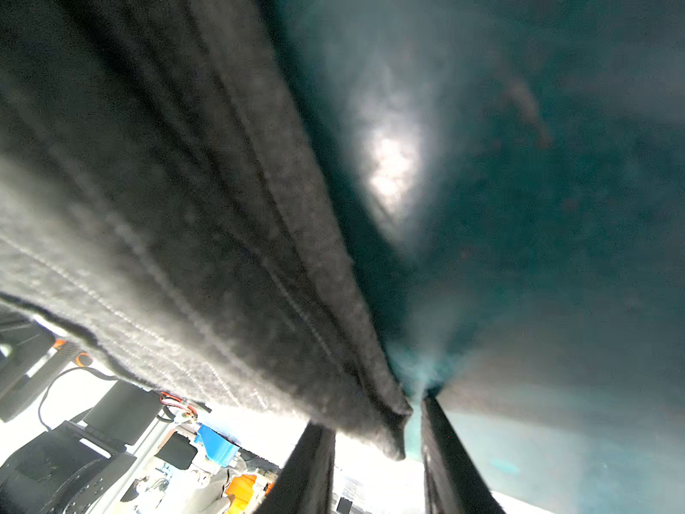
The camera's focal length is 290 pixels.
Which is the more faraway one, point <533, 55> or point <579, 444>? Point <579, 444>.
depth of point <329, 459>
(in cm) About 8.9 centimetres.
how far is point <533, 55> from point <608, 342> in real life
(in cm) About 4.8 centimetres.
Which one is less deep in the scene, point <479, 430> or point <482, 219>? Point <482, 219>.
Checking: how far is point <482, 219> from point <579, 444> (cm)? About 7.7 centimetres.
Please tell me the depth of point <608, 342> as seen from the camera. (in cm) About 4.7 centimetres.
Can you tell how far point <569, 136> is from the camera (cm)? About 3.0 centimetres.
